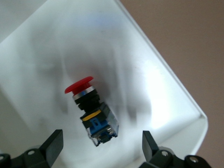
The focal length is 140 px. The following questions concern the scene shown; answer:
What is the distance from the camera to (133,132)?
18.8 cm

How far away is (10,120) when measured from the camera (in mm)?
196

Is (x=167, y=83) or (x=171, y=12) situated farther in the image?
(x=171, y=12)

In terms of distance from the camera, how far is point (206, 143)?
31.7cm

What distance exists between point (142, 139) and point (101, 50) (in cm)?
11.8

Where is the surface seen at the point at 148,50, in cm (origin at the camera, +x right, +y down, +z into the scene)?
(4.6, -4.4, 17.5)

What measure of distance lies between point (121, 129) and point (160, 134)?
0.054 m

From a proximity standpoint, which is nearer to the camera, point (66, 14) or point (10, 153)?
point (66, 14)

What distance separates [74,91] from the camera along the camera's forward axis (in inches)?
6.08

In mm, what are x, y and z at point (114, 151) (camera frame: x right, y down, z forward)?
(2, 97, 194)

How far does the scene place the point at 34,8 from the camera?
175 millimetres

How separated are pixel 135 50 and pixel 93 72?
0.062 metres

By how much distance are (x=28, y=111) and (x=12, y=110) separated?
0.080 feet

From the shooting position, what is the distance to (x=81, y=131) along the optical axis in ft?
0.626

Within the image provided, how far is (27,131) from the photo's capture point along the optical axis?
0.643 ft

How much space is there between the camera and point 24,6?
0.559 feet
